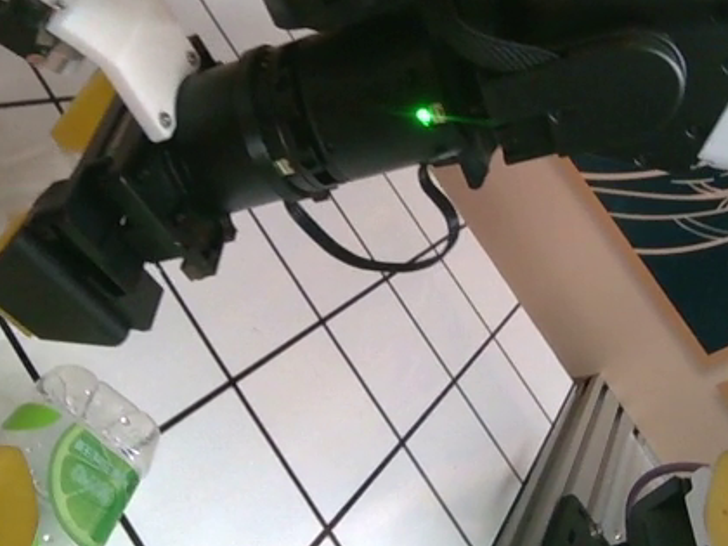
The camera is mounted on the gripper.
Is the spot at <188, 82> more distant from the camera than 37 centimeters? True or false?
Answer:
False.
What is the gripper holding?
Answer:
It doesn't clearly appear to be holding anything, though a yellow piece at the lower left edge overlaps the bottle in view.
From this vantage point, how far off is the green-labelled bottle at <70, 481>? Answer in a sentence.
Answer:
As far as I can tell, the green-labelled bottle at <70, 481> is 25.2 centimeters from the camera.
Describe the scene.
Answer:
A black robot arm with a small glowing green light stretches across the top of the view, above a white surface marked with a grid of dark lines. A clear plastic bottle with a green and white label is at the lower left. On the right are a beige surface, a dark panel with pale curved lines, and a metal rail with another piece of dark equipment near the bottom corner.
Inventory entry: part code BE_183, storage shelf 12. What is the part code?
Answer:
BE_183
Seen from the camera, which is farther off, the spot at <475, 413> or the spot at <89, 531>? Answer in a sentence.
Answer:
Depth comparison of the spot at <475, 413> and the spot at <89, 531>: the farther is the spot at <475, 413>.
